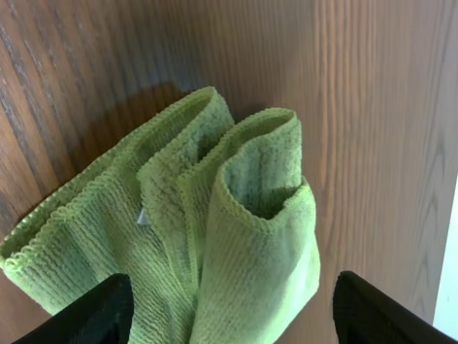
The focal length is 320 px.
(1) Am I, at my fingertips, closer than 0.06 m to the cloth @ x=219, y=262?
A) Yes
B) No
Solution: A
